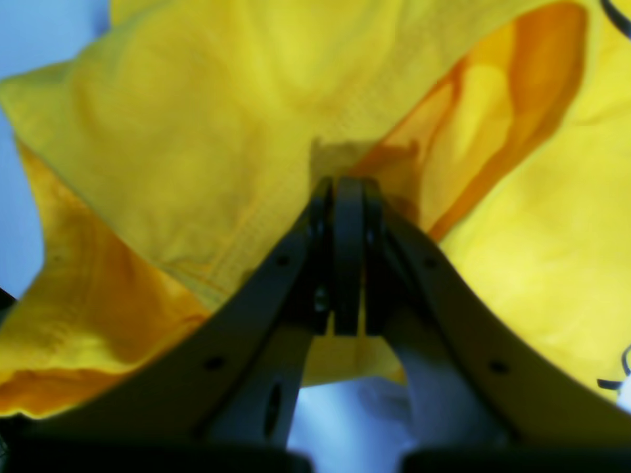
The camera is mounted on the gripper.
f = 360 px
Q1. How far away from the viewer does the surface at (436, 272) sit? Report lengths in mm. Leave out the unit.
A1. 77

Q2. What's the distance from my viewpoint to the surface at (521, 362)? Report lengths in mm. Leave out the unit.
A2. 56

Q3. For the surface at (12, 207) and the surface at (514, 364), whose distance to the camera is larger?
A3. surface at (12, 207)

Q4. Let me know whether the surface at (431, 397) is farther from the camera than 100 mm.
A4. No

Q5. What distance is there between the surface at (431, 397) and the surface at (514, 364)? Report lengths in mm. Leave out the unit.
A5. 20

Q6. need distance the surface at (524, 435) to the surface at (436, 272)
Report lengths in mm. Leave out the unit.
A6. 38

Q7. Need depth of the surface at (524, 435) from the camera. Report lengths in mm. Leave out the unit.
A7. 44

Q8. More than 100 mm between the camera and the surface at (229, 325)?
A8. No

